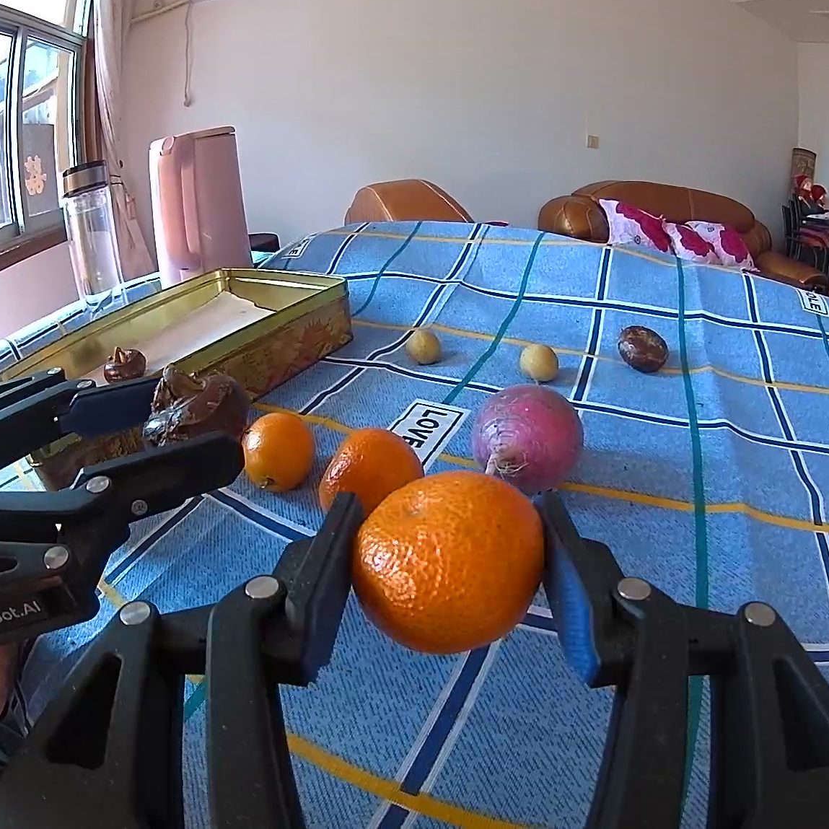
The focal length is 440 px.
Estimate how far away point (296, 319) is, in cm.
30.8
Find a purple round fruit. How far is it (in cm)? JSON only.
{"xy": [526, 435], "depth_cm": 18.3}
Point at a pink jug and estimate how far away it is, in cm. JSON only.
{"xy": [196, 200], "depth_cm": 44.2}
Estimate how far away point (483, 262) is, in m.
0.46
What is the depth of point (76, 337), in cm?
30.0
